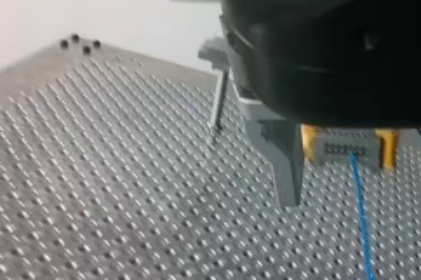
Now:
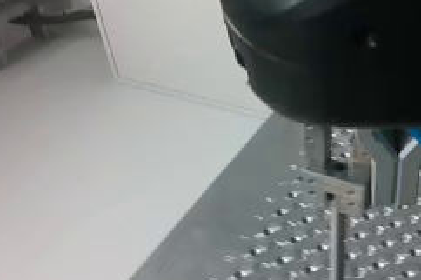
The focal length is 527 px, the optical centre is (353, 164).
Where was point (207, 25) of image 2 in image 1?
out of view
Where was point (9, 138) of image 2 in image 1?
out of view
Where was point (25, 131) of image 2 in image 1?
out of view
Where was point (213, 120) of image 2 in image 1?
out of view
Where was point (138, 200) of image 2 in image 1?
out of view
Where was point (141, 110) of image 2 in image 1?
out of view
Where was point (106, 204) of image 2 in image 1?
out of view
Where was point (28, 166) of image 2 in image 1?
out of view
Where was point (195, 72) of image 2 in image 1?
out of view
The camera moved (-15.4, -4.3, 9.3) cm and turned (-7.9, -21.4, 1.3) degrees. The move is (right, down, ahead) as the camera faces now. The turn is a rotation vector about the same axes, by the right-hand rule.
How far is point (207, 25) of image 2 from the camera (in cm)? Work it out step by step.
Same point in image 1: out of view, so can't triangulate
Estimated depth ≈ 146.8 cm
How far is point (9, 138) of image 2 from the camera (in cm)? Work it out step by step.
Same point in image 1: out of view, so can't triangulate
Estimated depth ≈ 153.4 cm
